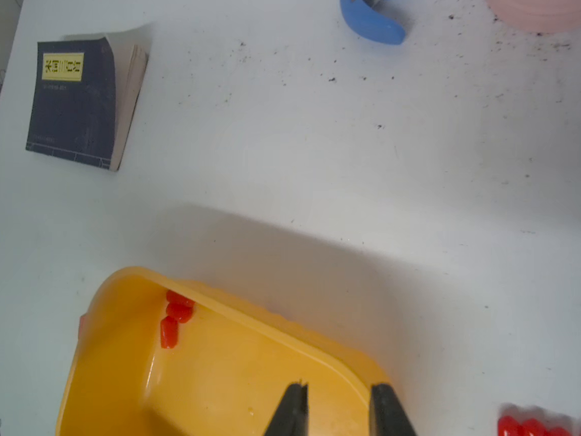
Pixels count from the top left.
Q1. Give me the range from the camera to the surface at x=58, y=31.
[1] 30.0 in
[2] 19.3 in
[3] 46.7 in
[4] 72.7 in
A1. [2] 19.3 in

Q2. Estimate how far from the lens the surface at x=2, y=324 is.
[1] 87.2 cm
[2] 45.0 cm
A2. [2] 45.0 cm

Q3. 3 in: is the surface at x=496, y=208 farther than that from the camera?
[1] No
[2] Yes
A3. [2] Yes

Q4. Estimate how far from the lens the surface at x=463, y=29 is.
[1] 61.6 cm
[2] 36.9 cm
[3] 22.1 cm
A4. [3] 22.1 cm

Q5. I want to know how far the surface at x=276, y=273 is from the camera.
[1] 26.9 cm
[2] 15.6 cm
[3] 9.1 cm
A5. [1] 26.9 cm

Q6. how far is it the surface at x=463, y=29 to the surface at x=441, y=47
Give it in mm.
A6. 17 mm.

